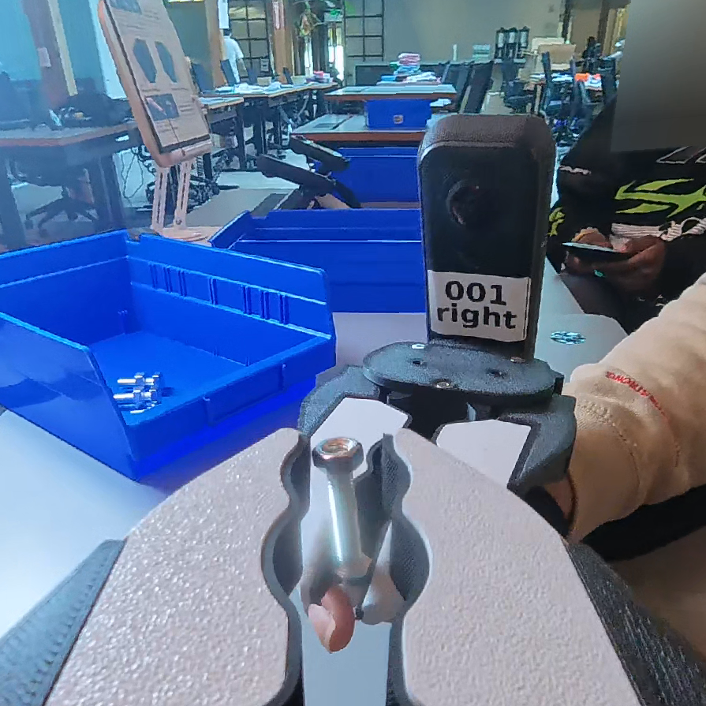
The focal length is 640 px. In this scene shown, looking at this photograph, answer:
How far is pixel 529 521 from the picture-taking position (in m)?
0.10

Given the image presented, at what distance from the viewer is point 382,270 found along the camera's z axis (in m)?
0.79

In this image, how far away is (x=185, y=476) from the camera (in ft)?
1.44

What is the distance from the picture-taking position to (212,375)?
598 millimetres

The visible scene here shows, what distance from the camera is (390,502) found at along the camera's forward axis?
117mm
